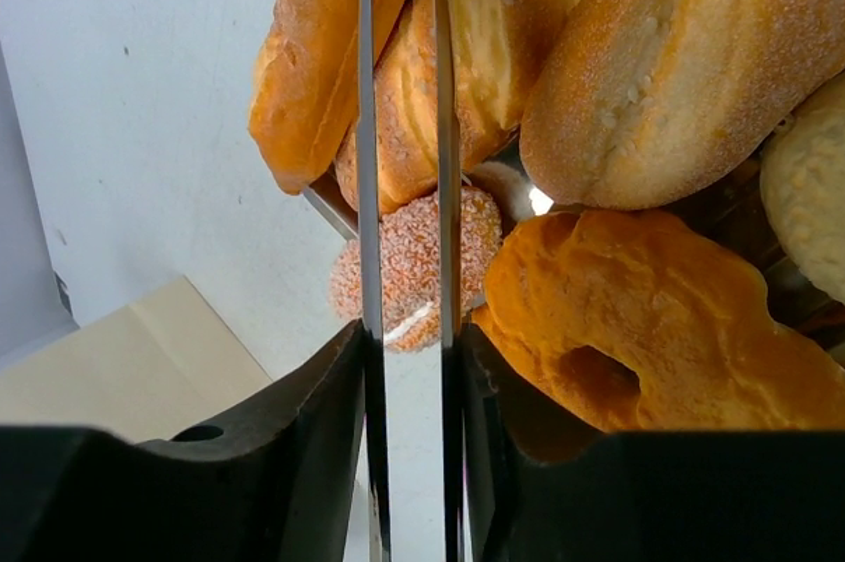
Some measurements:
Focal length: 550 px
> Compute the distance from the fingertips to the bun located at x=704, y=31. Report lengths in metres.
It's 0.101m.
